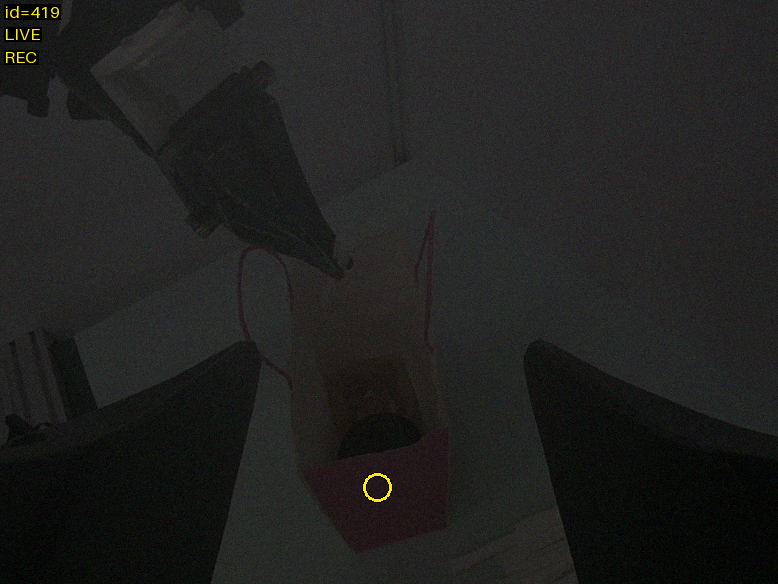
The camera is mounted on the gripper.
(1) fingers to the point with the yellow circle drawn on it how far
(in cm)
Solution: 26.1 cm.
